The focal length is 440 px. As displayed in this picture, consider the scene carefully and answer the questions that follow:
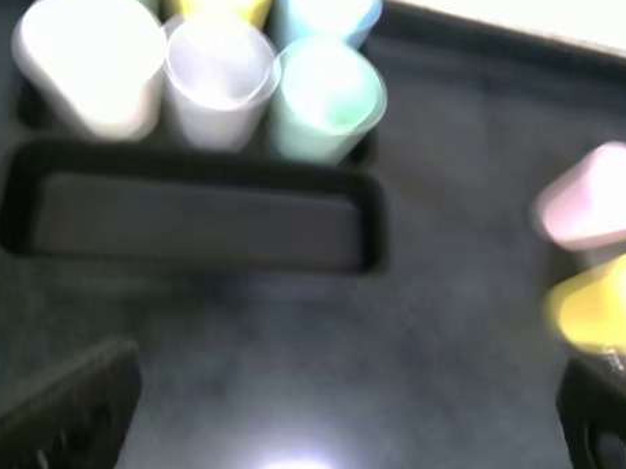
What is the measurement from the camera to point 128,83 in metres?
0.283

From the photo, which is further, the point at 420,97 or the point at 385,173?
the point at 420,97

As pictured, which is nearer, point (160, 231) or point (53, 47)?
point (53, 47)

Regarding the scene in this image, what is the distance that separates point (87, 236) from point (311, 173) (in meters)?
0.174

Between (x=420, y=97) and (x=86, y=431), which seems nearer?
(x=86, y=431)

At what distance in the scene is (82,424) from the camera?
0.275 ft

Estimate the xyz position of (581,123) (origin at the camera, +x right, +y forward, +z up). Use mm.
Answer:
(326, 524, 135)

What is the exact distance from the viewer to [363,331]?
1.175 feet

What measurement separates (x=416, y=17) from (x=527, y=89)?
0.591ft

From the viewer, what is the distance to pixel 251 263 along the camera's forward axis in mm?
352

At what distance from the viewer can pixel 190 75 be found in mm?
328

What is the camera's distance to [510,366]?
385mm

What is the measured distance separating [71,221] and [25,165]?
48 mm

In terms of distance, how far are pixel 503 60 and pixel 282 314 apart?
371 mm

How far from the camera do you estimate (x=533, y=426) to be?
371 millimetres

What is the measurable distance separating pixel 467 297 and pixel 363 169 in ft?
0.491

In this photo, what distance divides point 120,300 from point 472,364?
0.287 metres

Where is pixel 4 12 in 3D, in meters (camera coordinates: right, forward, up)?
(-0.249, 0.364, 0.179)

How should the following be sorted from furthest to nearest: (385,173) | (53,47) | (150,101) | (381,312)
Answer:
(385,173) > (381,312) > (150,101) > (53,47)

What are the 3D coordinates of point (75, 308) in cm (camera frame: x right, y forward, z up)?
(-16.3, 30.6, -5.1)

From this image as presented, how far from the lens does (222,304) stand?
1.099 ft

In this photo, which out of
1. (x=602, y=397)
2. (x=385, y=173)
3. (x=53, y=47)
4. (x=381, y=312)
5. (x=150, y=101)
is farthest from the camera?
(x=385, y=173)

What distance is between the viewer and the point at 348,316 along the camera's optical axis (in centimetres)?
35.9
